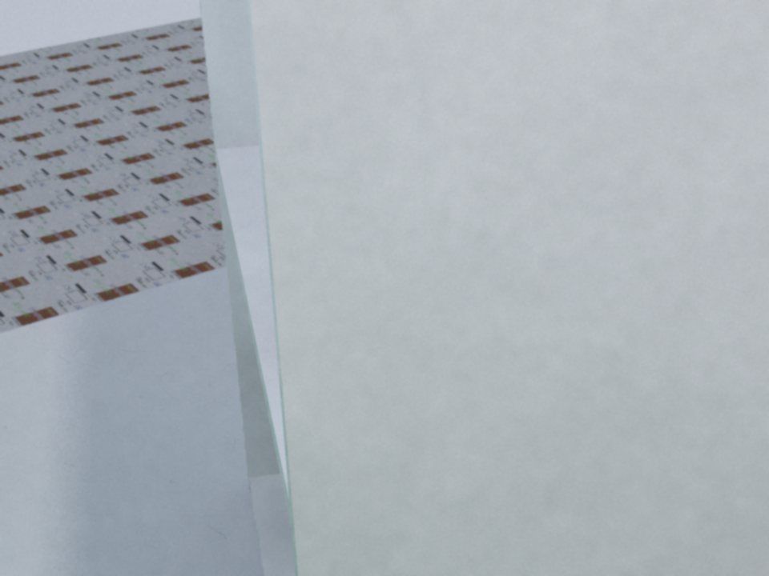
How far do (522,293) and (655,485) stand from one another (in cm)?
11.9

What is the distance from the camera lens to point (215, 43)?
91.3 cm

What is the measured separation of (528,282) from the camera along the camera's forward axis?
0.51 metres

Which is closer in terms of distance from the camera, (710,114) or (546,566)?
(710,114)

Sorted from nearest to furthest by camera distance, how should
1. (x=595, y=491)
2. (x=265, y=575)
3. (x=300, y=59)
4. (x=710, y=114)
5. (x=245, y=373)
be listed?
(x=300, y=59) < (x=710, y=114) < (x=595, y=491) < (x=265, y=575) < (x=245, y=373)

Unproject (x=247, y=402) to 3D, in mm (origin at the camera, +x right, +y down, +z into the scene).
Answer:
(-112, 93, 1047)

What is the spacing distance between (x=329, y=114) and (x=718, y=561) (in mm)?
285

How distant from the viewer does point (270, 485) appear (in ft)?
3.51

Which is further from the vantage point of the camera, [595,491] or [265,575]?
[265,575]

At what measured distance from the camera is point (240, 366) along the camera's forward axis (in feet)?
3.38

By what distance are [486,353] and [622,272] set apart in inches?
2.48

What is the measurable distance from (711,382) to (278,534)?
539 millimetres

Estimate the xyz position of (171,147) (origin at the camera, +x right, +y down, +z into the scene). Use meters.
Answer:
(-0.656, -0.432, 3.963)

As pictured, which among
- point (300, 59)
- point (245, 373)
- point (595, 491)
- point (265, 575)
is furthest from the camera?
point (245, 373)

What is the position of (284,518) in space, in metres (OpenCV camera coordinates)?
(-0.080, 0.184, 1.028)

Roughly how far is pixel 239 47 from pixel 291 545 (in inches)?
14.98

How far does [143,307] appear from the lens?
4.590 feet

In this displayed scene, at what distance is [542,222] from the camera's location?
1.625ft

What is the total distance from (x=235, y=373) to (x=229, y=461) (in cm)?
15.2

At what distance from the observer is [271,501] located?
1049mm

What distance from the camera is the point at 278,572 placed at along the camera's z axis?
0.97 metres

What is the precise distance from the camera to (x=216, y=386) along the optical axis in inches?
49.00

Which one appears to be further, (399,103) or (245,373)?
(245,373)
